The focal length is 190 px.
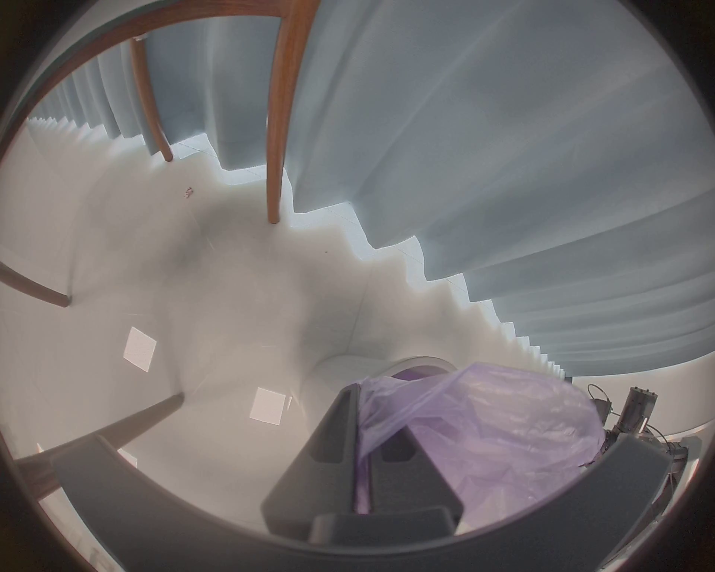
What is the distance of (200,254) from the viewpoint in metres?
0.33

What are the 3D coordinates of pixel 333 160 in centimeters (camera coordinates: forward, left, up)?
(28.7, 4.0, 21.0)

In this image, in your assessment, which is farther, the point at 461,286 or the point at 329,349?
the point at 461,286

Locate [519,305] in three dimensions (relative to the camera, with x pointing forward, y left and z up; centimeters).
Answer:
(58.7, -60.2, -7.1)

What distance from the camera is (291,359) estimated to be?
368 mm

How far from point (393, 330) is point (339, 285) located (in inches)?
7.11

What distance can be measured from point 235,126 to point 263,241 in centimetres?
24.4

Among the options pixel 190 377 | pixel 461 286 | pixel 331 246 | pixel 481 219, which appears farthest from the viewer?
pixel 461 286

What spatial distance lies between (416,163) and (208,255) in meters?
0.43

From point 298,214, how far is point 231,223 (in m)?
0.16

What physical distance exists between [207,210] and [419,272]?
573mm

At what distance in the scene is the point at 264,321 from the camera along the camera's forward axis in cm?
36.1

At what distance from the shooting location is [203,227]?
339mm

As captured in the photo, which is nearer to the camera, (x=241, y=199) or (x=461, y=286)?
(x=241, y=199)

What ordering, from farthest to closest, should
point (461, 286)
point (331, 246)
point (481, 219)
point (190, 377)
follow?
point (461, 286)
point (331, 246)
point (481, 219)
point (190, 377)

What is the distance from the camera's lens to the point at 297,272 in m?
0.41

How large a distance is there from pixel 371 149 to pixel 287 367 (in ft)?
1.42

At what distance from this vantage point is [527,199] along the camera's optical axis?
263 mm

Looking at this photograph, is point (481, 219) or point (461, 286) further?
point (461, 286)

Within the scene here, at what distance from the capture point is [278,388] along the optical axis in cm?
34.5

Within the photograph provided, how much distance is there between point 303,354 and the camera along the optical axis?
0.38m

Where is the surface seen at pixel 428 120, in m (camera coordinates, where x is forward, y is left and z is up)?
(0.224, -0.106, 0.250)

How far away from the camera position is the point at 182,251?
313 mm
